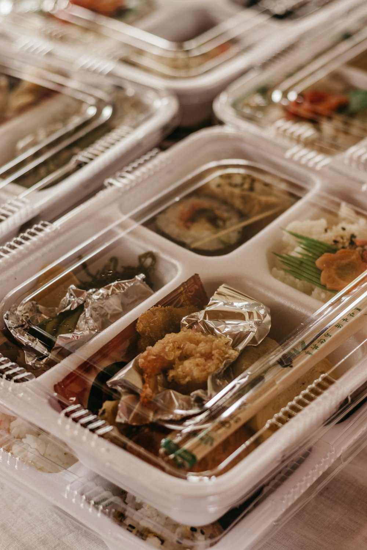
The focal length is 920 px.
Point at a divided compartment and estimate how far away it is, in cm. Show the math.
Location: (224, 206)
Endpoints: (150, 229), (301, 185)
Size in the image = sqrt((301 - 150)^2 + (229 - 185)^2) = 157 px
Actual size: about 9.9 cm
Distance = focal length * actual size / size in the image = 920 * 9.9 / 157 = 58.0 cm
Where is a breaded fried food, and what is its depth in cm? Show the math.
Location: (184, 360)
Endpoints: (144, 375), (230, 342)
Size in the image = sqrt((230 - 144)^2 + (375 - 342)^2) = 92 px
Actual size: about 4.7 cm
Distance = focal length * actual size / size in the image = 920 * 4.7 / 92 = 47.0 cm
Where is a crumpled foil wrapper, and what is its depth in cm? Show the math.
Location: (208, 322)
Endpoints: (119, 422), (258, 302)
Size in the image = sqrt((258 - 119)^2 + (422 - 302)^2) = 184 px
Actual size: about 9.4 cm
Distance = focal length * actual size / size in the image = 920 * 9.4 / 184 = 47.0 cm
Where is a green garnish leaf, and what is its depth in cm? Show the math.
Location: (306, 259)
Endpoints: (301, 235), (311, 283)
Size in the image = sqrt((311 - 301)^2 + (283 - 235)^2) = 49 px
Actual size: about 2.9 cm
Distance = focal length * actual size / size in the image = 920 * 2.9 / 49 = 54.4 cm
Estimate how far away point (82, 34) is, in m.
0.756
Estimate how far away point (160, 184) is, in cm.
59.6
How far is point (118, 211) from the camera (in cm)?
57.0
